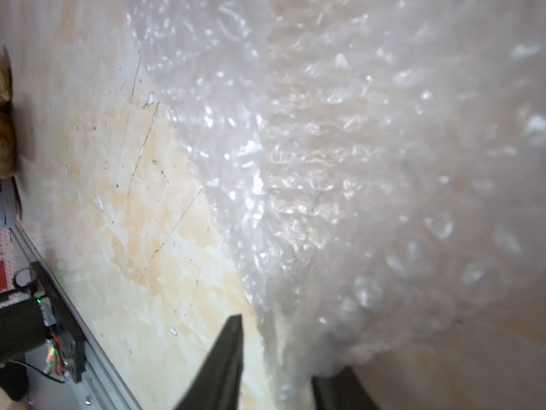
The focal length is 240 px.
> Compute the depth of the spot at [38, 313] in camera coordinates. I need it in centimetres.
Approximately 31.7 cm.
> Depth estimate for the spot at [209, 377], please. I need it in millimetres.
I'd estimate 70 mm.
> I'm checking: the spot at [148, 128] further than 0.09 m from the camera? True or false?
true
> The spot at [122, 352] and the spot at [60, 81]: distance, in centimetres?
I'd say 25.4 cm.
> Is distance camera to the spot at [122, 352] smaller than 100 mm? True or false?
false
